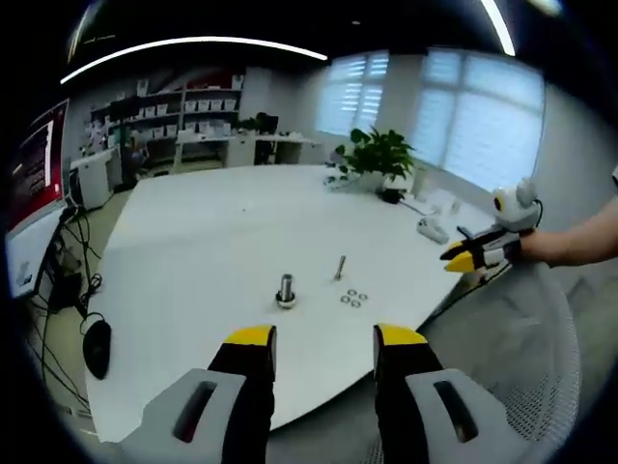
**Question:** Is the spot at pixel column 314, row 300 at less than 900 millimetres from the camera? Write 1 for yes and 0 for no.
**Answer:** 1

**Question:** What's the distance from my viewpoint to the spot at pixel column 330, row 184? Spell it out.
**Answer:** Nine hundred fifty-two millimetres.

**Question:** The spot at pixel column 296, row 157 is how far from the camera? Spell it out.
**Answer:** Three thousand six hundred eighty-five millimetres.

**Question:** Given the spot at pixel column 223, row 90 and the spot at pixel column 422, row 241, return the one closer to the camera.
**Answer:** The spot at pixel column 422, row 241.

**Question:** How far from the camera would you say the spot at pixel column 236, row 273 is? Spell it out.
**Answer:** Four hundred two millimetres.

